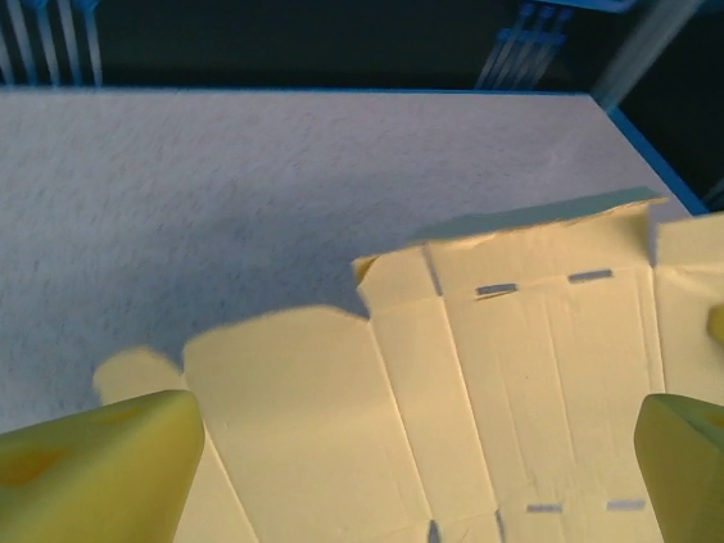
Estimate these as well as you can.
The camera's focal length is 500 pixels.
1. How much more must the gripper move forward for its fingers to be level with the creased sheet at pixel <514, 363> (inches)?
Roughly 5.3 inches.
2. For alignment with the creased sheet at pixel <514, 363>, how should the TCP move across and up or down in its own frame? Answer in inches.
Move the gripper 2.0 inches to the right and 4.2 inches down.
